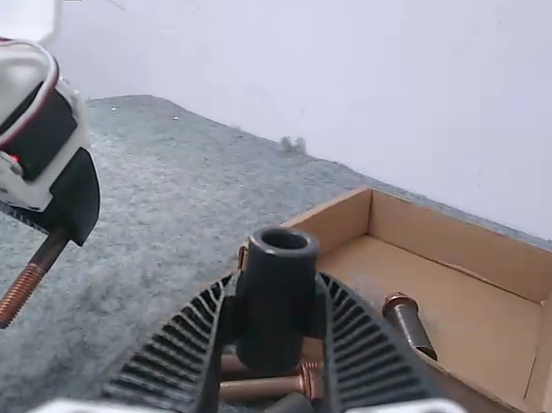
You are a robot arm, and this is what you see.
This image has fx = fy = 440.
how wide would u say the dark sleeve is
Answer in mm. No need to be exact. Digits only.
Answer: 21
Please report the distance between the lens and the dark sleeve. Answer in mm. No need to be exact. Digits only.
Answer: 107
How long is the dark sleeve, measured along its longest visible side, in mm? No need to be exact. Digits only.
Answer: 38
